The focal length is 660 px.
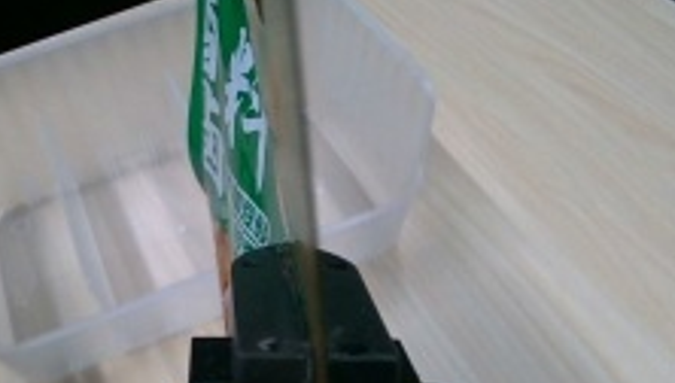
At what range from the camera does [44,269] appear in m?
0.346

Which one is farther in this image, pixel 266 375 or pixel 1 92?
pixel 1 92

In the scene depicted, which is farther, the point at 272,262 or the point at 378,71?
the point at 378,71

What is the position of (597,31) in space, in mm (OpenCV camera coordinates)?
(170, -106, 490)

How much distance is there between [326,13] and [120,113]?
0.423 ft

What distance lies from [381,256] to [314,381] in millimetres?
284

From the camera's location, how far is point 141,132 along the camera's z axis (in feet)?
1.263

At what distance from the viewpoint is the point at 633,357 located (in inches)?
12.75

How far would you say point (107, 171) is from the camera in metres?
0.389

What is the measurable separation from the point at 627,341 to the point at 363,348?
0.948ft

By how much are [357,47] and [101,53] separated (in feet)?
0.443

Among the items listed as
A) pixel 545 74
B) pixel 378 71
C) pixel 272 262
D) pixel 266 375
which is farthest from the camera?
pixel 545 74

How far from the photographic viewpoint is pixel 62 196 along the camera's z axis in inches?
14.88

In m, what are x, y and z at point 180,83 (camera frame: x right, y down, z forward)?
(-0.091, -0.063, 0.380)

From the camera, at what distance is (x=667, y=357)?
32.4 cm

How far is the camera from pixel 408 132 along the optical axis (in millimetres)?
333

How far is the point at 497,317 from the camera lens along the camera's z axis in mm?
337

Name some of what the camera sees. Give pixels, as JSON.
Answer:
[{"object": "bag", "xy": [235, 95]}, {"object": "clear box", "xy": [156, 189]}]
